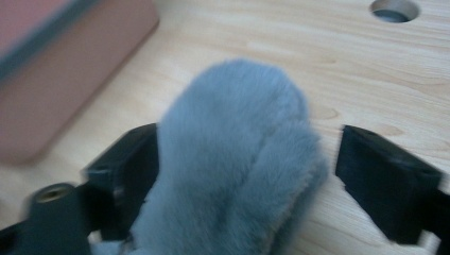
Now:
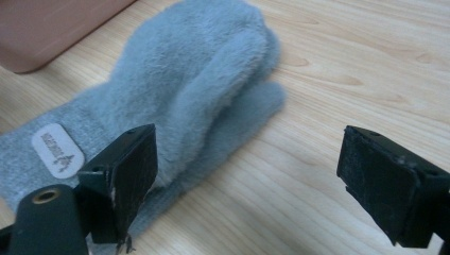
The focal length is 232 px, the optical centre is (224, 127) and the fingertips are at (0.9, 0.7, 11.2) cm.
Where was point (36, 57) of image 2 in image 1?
[33, 147]
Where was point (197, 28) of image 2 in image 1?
[229, 117]
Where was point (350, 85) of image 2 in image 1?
[391, 136]
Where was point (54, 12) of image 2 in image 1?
[48, 97]
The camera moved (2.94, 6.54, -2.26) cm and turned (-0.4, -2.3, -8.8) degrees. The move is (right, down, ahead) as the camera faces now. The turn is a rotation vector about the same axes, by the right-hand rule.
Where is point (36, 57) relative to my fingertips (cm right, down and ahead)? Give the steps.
Same point in image 1: (33, 147)
Lens distortion: small
Without the rotation = (33, 147) rotated by (0.4, 2.3, 8.8) degrees = (47, 117)
Disparity in y = 117 - 57 = 60 px
Pixels from centre = 117 - 127 = -10 px
Depth = (focal length × move down - pixels from centre × move ahead) / disparity = (232 × 6.54 - (-10) × (-2.26)) / 60 = (1517.28 - 22.6) / 60 = 1494.68 / 60 = 24.9 cm
Right of the camera ≈ -20.4 cm
Down from the camera ≈ -7.6 cm
Offset = (right, down, depth) - fingertips = (-20.4, -7.6, 24.9) - (0.9, 0.7, 11.2) = (-21.3, -8.3, 13.7) cm
Between the fingers? no
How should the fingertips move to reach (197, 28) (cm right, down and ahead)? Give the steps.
Same point in image 1: (229, 117)
Lens distortion: small
Without the rotation = (229, 117) rotated by (0.4, 2.3, 8.8) degrees = (240, 117)
Disparity in y = 117 - 28 = 89 px
Pixels from centre = 117 - 127 = -10 px
Depth = (focal length × move down - pixels from centre × move ahead) / disparity = (232 × 6.54 - (-10) × (-2.26)) / 89 = (1517.28 - 22.6) / 89 = 1494.68 / 89 = 16.8 cm
Right of the camera = (x - centre x) × depth / focal length = (197 - 224) × 16.8 / 232 = -2.0 cm
Down from the camera = (y - centre y) × depth / focal length = (28 - 127) × 16.8 / 232 = -7.2 cm
Offset = (right, down, depth) - fingertips = (-2.0, -7.2, 16.8) - (0.9, 0.7, 11.2) = (-2.9, -7.9, 5.6) cm
Between the fingers? no
